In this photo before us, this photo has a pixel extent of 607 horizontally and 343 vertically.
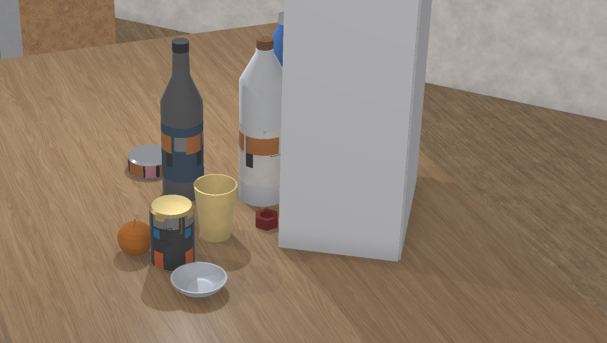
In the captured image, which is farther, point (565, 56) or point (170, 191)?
point (565, 56)

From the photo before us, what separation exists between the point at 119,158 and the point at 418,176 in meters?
0.577

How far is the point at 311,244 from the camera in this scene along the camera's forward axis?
6.809 feet

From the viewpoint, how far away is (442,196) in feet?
7.423

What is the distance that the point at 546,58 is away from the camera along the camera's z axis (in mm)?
4404

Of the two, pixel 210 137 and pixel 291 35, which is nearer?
pixel 291 35

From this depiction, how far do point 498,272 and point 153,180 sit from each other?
674mm

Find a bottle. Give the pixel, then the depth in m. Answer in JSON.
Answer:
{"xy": [181, 127], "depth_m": 2.141}

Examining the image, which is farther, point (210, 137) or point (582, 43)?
point (582, 43)

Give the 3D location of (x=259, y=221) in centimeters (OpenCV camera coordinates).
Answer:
(-7.7, 8.9, 213.4)

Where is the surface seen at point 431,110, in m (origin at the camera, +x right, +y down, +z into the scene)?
(0.470, -0.224, 4.439)

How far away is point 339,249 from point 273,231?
0.436 feet

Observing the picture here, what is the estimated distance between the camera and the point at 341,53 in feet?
6.229

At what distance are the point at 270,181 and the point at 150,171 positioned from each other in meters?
0.244

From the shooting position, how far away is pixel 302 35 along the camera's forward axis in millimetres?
1896

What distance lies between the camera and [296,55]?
1.913m

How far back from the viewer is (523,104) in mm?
4506

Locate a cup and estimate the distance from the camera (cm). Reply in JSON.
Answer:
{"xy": [215, 206], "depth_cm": 205.2}

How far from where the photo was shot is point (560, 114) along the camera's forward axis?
4440 millimetres
